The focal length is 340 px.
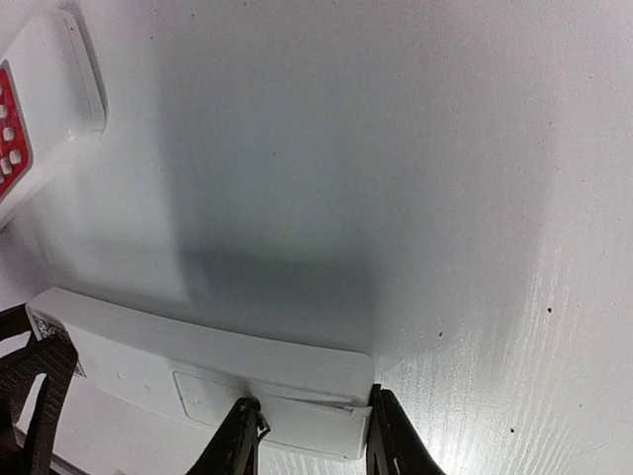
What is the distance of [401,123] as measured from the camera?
0.247ft

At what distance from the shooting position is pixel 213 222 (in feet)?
0.316

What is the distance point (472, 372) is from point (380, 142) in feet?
0.251

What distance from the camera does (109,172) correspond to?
0.326ft

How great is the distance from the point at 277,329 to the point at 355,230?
0.137ft

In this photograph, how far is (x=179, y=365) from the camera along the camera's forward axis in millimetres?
93

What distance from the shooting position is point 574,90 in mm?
61

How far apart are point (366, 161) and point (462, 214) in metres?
0.028

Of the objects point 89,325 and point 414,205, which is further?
point 89,325

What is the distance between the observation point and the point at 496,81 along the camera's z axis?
6.6 centimetres

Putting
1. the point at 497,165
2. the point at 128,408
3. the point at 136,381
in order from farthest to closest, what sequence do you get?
the point at 128,408 > the point at 136,381 > the point at 497,165

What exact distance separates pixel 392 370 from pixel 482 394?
0.034m

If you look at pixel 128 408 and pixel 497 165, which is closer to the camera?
pixel 497 165

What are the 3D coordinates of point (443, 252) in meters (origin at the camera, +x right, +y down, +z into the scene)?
(0.035, 0.004, 0.084)

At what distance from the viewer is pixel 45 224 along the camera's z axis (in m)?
0.117

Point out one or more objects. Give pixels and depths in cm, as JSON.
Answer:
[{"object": "red remote", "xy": [40, 99], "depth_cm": 7.8}]

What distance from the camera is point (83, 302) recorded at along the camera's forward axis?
4.57 inches

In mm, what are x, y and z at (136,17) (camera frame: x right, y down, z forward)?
(-52, -66, 78)
